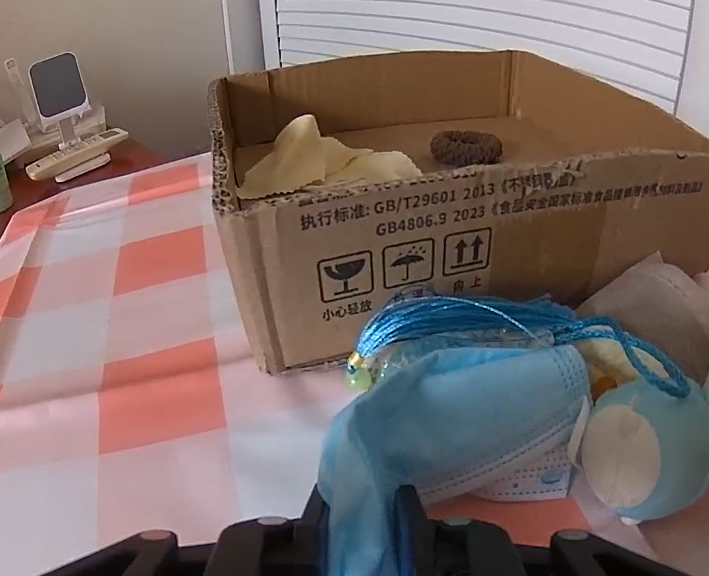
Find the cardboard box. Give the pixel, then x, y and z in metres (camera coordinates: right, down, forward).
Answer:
(516, 230), at (0.063, -0.024, 0.204)

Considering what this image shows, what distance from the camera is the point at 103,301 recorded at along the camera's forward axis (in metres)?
0.269

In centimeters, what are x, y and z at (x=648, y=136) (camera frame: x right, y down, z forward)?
(17.8, -9.9, 28.6)

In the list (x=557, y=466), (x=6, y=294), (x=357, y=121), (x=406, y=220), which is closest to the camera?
(x=557, y=466)

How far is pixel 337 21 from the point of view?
0.765 metres

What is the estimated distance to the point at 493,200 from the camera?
0.193 metres

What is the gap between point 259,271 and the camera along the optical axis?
0.599 feet

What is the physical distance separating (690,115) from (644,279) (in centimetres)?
30.1

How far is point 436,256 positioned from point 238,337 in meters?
0.098

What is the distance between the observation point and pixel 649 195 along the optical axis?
0.212m

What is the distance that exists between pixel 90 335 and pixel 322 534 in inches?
7.70

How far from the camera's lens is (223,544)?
8.1 centimetres

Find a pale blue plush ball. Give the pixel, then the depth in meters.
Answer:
[651,455], 0.131 meters

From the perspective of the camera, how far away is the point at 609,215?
0.211 metres

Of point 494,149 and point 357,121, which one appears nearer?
point 494,149

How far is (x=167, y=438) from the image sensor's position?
19.4 centimetres

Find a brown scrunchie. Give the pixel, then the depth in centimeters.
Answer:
(465, 146), 33.8 centimeters

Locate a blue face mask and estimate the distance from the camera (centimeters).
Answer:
(442, 420), 14.1 centimeters

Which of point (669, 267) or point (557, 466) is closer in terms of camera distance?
point (557, 466)

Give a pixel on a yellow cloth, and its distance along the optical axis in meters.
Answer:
(320,159), 0.322 meters

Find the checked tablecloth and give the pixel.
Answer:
(98, 346)

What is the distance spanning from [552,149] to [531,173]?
20.9 cm

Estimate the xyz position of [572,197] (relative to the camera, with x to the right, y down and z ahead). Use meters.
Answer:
(0.087, -0.038, 0.202)
